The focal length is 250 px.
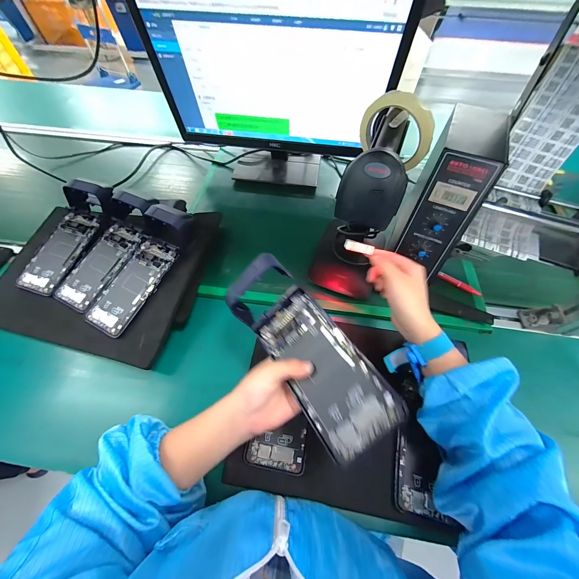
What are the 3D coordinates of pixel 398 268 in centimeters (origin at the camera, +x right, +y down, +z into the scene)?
(13.8, -2.7, 31.2)

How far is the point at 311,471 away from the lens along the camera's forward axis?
334 mm

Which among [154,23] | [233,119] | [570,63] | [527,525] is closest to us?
[527,525]

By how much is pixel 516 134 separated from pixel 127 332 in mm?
618

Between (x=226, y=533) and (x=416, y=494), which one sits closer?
(x=226, y=533)

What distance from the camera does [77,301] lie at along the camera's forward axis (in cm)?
40.3

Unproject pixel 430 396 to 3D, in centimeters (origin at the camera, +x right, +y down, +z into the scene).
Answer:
(15.3, 11.7, 26.9)

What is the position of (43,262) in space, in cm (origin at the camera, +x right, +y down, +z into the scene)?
(-43.9, -4.9, 44.0)

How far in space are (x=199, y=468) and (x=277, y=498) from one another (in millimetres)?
86

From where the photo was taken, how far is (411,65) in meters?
1.051

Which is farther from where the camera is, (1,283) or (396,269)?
(1,283)

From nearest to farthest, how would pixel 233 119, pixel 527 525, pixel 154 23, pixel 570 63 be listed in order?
pixel 527 525 → pixel 570 63 → pixel 154 23 → pixel 233 119

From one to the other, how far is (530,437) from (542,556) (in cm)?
9.2

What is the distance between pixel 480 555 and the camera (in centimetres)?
19.9

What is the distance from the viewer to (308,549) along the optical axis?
0.686 ft

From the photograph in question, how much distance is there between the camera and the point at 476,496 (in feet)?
0.751

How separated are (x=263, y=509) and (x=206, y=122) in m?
0.669

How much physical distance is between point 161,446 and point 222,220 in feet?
1.287

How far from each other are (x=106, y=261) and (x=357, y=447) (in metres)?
0.474

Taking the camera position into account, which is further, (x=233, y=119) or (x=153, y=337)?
(x=233, y=119)

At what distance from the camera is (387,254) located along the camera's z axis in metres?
0.328

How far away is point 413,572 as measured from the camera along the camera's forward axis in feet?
0.861

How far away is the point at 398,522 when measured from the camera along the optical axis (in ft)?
0.938
